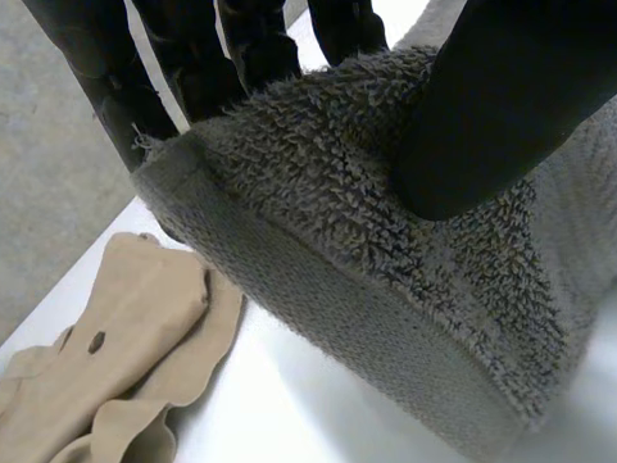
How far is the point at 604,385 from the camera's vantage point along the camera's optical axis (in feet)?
0.51

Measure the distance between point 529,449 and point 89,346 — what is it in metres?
0.28

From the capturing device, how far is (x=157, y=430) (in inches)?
10.53

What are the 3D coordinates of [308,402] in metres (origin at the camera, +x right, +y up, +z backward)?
(0.000, -0.079, -0.232)

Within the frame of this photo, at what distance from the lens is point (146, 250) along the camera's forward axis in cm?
37.3

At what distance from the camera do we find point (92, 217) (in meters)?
0.64

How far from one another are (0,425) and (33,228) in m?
0.31

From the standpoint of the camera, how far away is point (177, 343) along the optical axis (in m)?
0.32

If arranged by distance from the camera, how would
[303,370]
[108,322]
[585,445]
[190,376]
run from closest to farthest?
1. [585,445]
2. [303,370]
3. [190,376]
4. [108,322]

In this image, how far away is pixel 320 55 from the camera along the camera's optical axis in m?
0.53

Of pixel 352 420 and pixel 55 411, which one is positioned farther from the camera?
pixel 55 411

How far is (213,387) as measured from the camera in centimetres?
28.3

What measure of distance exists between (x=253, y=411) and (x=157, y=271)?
5.39 inches

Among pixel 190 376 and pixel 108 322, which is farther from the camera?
pixel 108 322

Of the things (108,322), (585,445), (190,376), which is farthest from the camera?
(108,322)

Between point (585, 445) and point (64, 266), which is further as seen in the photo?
point (64, 266)

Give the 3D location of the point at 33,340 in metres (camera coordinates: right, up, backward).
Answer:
(-0.300, -0.119, -0.554)

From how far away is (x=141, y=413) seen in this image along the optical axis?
0.26 meters

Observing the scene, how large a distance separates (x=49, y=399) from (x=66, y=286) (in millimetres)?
305

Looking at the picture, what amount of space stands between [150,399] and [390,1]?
0.41 m

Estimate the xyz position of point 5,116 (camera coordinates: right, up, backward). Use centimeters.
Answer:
(-34.0, 13.0, -57.0)

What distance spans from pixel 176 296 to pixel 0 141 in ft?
1.29

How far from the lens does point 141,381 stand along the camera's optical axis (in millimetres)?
305
